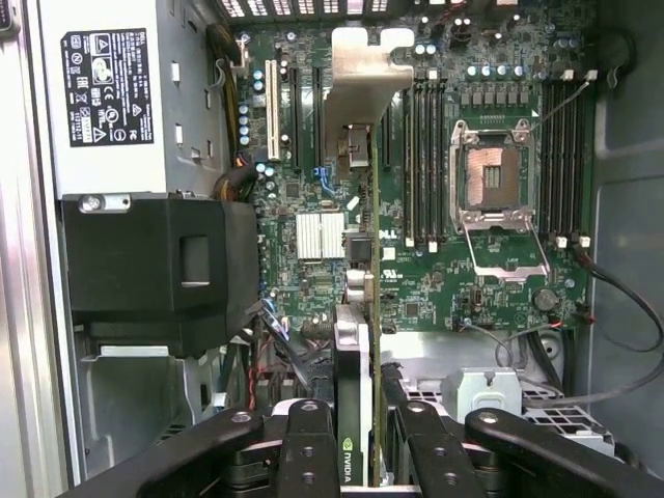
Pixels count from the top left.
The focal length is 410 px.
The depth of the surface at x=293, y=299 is 38.8 cm.
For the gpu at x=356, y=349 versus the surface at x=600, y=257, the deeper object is the surface at x=600, y=257.
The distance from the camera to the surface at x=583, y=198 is 36.9 cm.
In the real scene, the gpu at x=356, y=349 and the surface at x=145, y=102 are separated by 19.4 cm, point to point.
